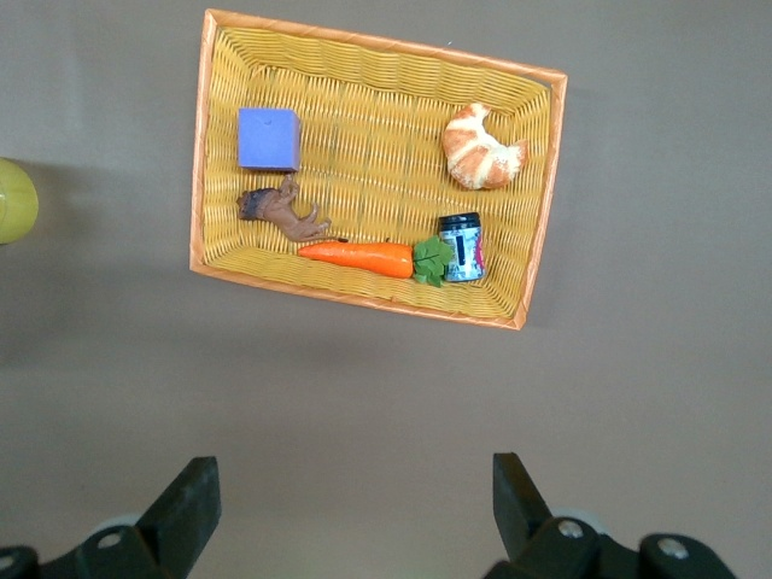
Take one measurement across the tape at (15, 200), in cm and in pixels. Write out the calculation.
Actual span ≈ 8.8 cm
Edges: (19, 167), (19, 238)
Span in the image = 238 - 167 = 71 px
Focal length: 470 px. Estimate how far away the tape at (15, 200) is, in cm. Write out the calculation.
Distance from the camera = focal length * actual span / span in the image = 470 * 8.8 / 71 = 58.3 cm
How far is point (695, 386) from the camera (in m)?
0.61
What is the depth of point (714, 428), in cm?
61.6
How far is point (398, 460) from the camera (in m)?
0.63
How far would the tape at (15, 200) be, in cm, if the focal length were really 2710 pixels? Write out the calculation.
Distance from the camera = focal length * actual span / span in the image = 2710 * 8.8 / 71 = 335.9 cm
